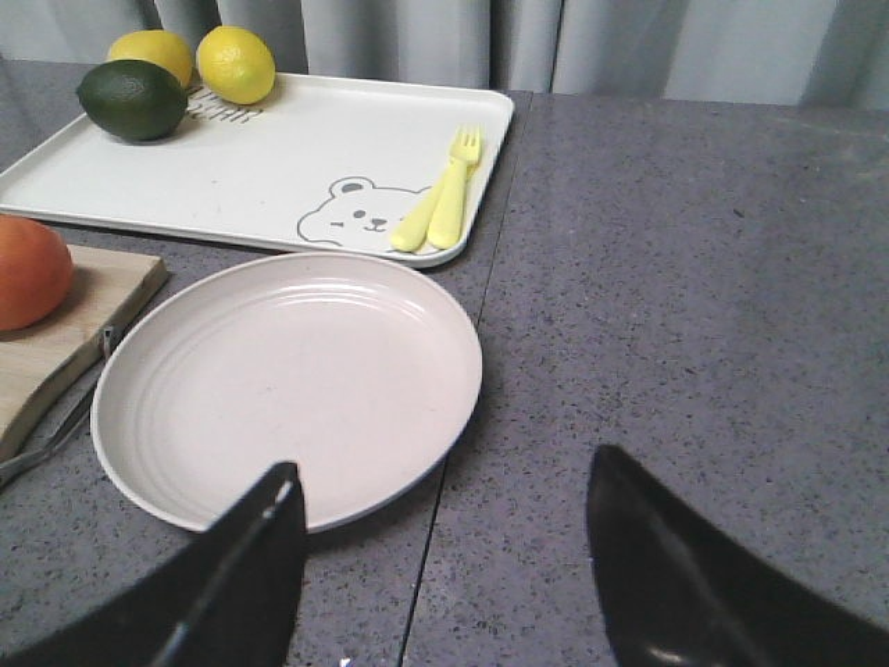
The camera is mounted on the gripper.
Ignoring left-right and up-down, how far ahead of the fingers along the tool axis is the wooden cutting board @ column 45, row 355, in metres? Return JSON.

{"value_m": 0.254}

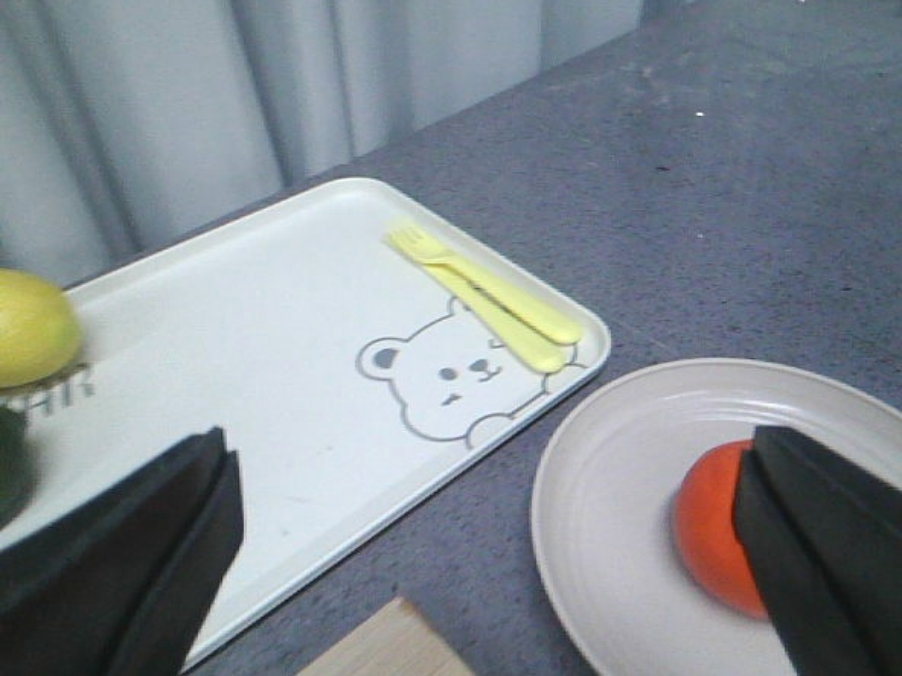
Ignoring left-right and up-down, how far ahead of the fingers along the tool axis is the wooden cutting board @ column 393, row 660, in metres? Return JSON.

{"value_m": 0.122}

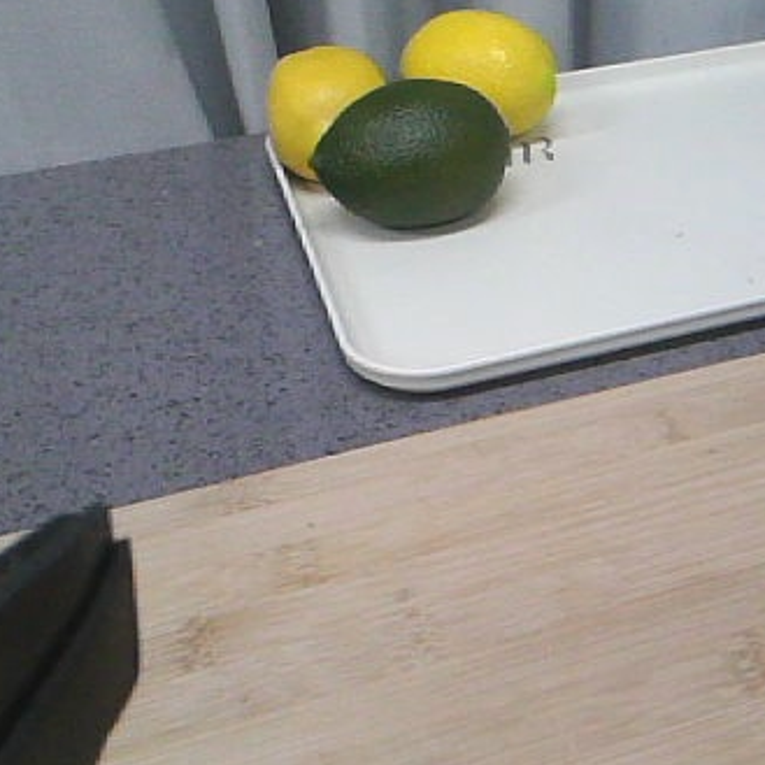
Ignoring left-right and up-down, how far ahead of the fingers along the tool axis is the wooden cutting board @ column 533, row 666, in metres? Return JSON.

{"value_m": 0.137}

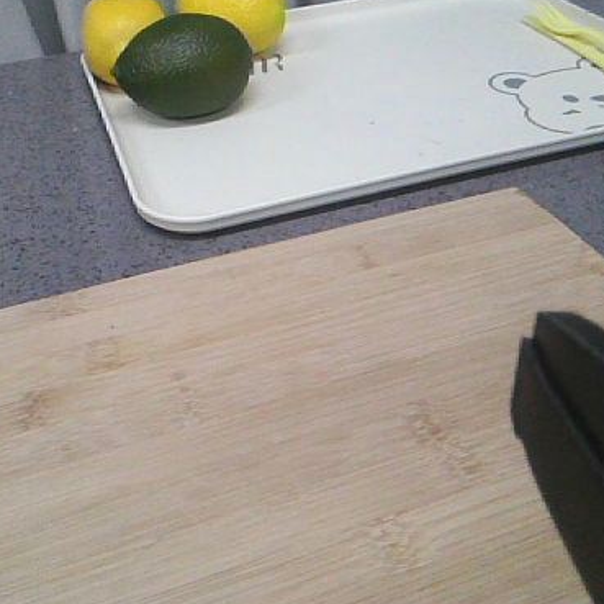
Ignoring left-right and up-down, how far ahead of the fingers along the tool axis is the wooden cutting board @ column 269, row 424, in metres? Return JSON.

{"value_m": 0.138}

